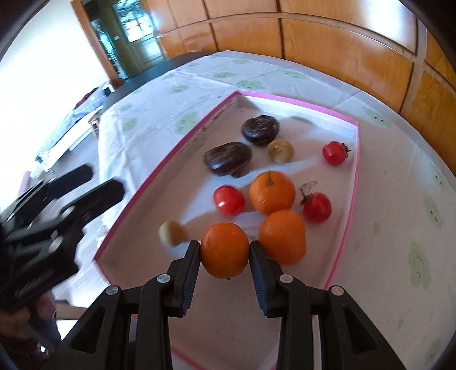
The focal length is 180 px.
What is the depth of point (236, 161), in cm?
15.9
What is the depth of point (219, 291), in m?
0.134
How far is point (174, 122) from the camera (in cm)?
27.7
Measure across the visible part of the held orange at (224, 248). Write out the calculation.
True size ≈ 3.9 cm
Edges: (223, 278), (225, 222)
Size in pixels = √((225 - 223)² + (278 - 222)²) = 56 px
